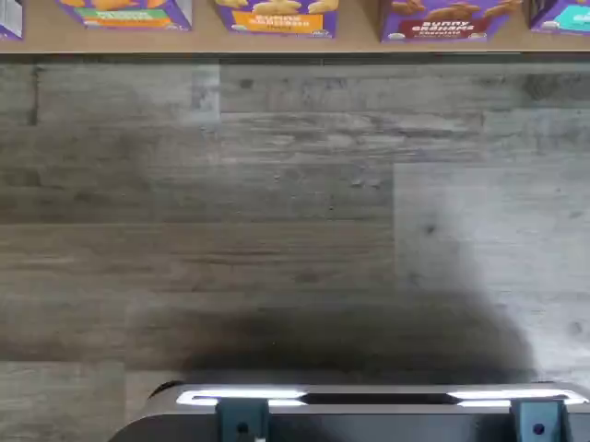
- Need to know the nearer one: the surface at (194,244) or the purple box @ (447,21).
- the purple box @ (447,21)
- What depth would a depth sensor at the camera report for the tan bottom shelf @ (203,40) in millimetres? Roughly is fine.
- 728 mm
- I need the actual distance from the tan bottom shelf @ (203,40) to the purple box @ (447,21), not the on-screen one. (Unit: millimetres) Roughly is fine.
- 308 mm
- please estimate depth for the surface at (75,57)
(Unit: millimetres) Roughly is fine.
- 801 mm
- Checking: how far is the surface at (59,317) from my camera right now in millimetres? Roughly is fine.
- 804 mm
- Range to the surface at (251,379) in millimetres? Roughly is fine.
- 797 mm
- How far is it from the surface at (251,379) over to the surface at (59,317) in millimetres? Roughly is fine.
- 290 mm
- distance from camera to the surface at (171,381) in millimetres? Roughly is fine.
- 796 mm
